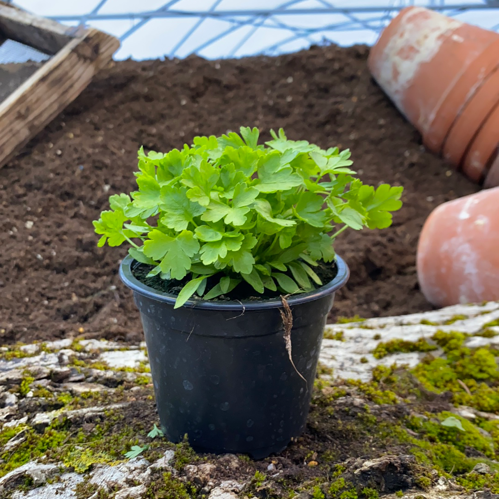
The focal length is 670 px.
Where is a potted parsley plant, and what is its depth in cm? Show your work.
Pixel: (238, 279)
Opposite edges: (216, 451), (258, 132)
Size in the image = √((258 - 216)² + (451 - 132)²) = 322 px
Real size ≈ 17.1 cm
Distance = focal length · real size / size in the image = 670 · 17.1 / 322 = 35.6 cm
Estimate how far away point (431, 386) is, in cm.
47.2
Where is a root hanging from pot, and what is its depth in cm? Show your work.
Pixel: (288, 331)
Opposite edges: (282, 296), (307, 389)
Size in the image = √((307 - 282)² + (389 - 296)²) = 96 px
Real size ≈ 4.9 cm
Distance = focal length · real size / size in the image = 670 · 4.9 / 96 = 34.2 cm
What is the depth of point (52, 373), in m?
0.45
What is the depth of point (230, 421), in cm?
36.5
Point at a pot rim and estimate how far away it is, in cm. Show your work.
Pixel: (233, 304)
Opposite edges: (123, 282), (339, 288)
Size in the image = √((339 - 123)² + (288 - 282)²) = 216 px
Real size ≈ 11.2 cm
Distance = focal length · real size / size in the image = 670 · 11.2 / 216 = 34.7 cm
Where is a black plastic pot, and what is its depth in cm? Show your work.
Pixel: (233, 365)
Opposite edges: (149, 355), (313, 375)
Size in the image = √((313 - 149)² + (375 - 355)²) = 165 px
Real size ≈ 8.9 cm
Distance = focal length · real size / size in the image = 670 · 8.9 / 165 = 36.1 cm
